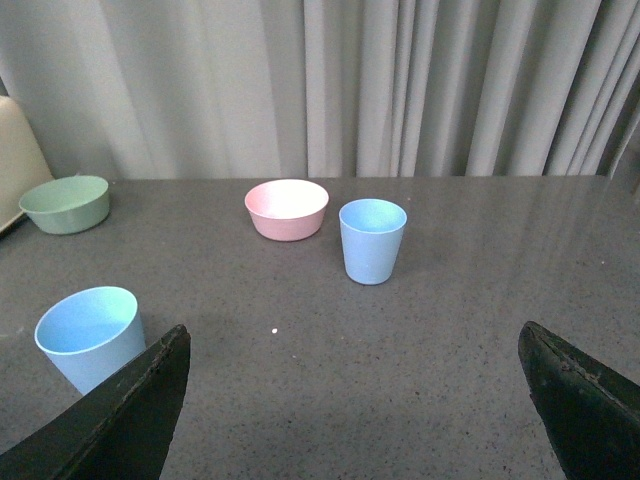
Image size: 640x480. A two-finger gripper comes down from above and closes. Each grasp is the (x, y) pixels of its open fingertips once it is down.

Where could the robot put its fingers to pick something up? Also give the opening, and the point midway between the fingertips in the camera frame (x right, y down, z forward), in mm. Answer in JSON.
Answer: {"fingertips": [[333, 247], [409, 254]], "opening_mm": 84, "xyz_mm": [57, 7, 447]}

